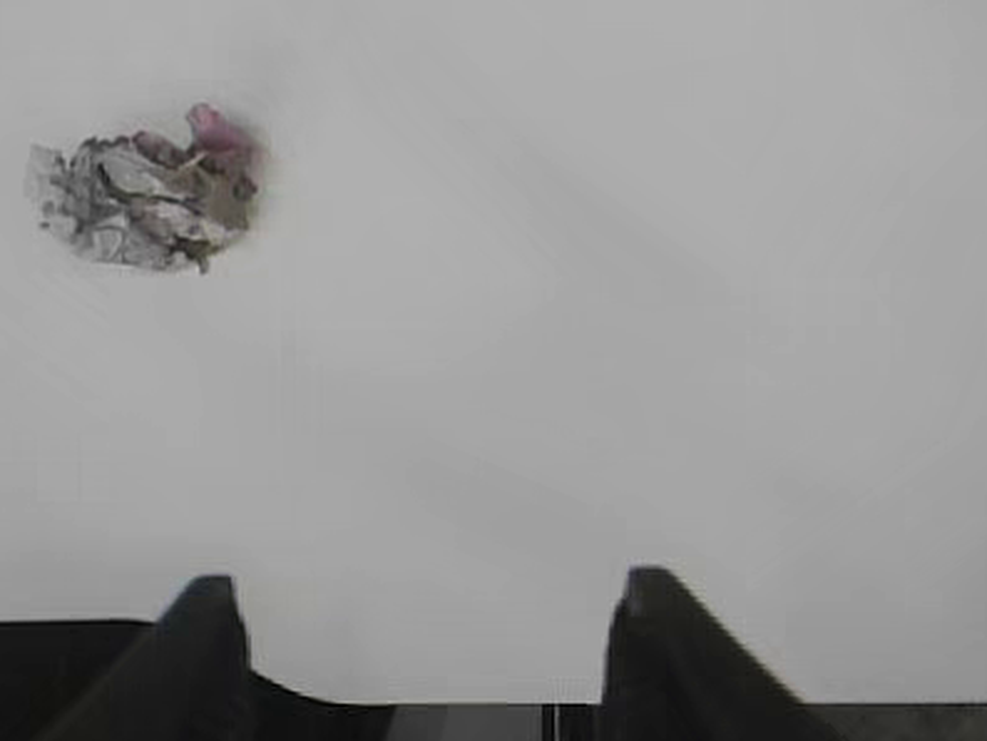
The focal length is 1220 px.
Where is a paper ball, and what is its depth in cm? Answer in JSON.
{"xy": [145, 197], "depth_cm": 29.9}
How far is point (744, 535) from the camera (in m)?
0.309
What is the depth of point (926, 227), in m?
0.295
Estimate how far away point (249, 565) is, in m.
0.325
